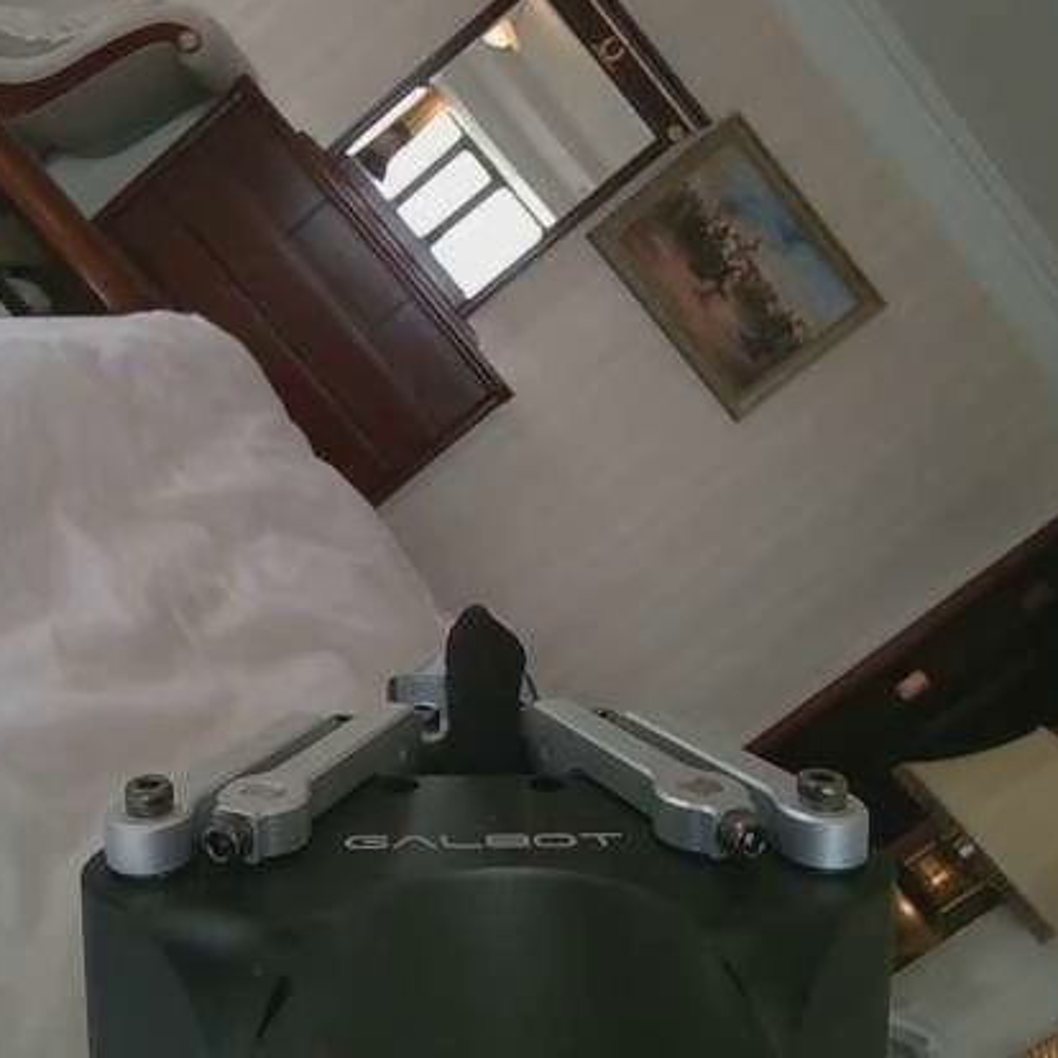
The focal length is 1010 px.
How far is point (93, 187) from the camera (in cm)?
305.6
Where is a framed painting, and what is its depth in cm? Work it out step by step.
Position in the image: (719, 246)
Edge pixels: (657, 166), (809, 363)
Apparent size = sqrt((809 - 657)^2 + (363 - 166)^2) = 249 px
True size ≈ 82.3 cm
Depth = focal length * true size / apparent size = 1010 * 82.3 / 249 = 333.8 cm
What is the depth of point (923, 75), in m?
3.14
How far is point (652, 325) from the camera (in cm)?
334.6
